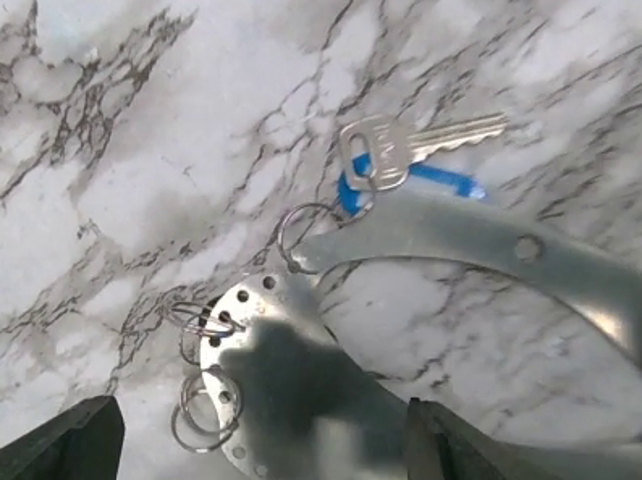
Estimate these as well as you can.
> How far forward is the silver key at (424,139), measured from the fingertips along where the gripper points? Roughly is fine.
Approx. 99 mm.
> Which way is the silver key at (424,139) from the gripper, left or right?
Right.
